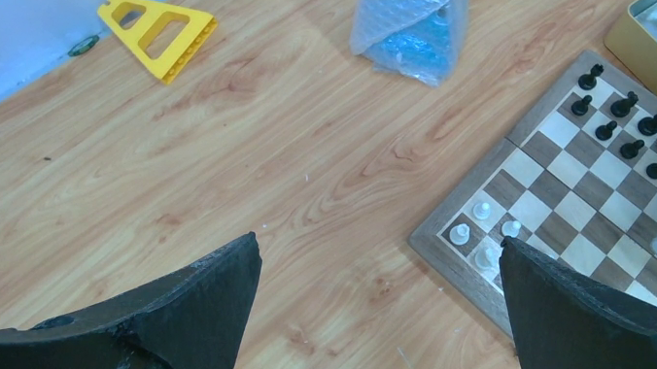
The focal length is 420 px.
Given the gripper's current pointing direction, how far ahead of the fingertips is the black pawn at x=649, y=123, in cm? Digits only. 23.3
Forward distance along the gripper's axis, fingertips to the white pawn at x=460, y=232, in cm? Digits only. 13.5
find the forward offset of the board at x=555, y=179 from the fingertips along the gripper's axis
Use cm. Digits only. 18.5
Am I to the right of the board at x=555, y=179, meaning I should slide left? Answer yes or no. no
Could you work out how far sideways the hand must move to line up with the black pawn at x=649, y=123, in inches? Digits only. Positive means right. 10.3
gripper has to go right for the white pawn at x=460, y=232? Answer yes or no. yes
